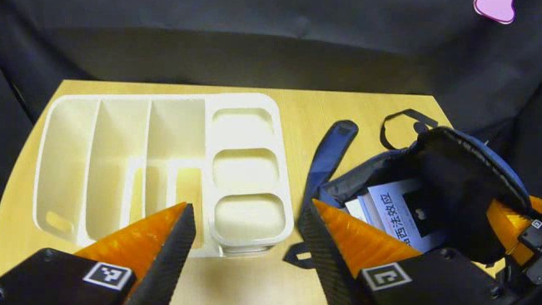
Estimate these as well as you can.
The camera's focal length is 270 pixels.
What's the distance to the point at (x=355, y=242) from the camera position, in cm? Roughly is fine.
11 cm.
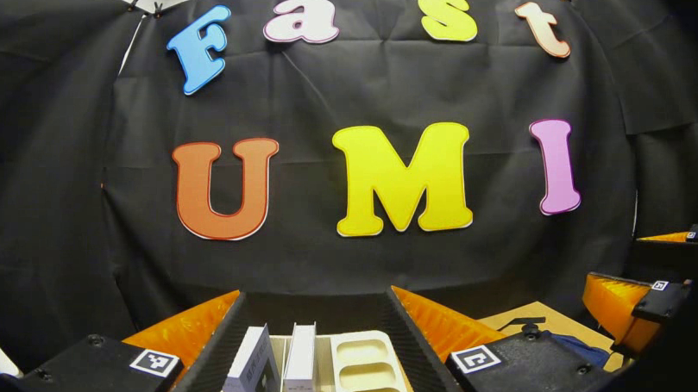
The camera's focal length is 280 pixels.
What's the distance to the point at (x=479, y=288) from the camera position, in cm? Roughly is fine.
64 cm.
